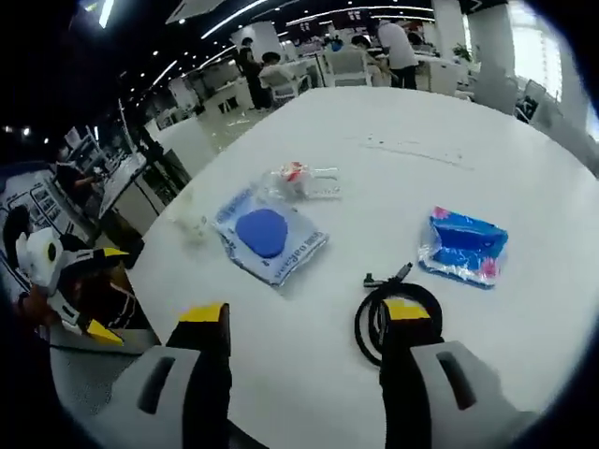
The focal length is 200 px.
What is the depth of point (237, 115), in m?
3.71
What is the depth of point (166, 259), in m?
0.35
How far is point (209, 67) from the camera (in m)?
3.89
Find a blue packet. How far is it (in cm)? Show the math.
Pixel: (269, 238)
Opposite edges: (243, 268), (287, 204)
Size in pixels = √((287 − 243)² + (268 − 204)²) = 78 px
True size ≈ 12.8 cm
Distance from the camera = focal length × true size ÷ size in pixels = 200 × 12.8 ÷ 78 = 32.8 cm
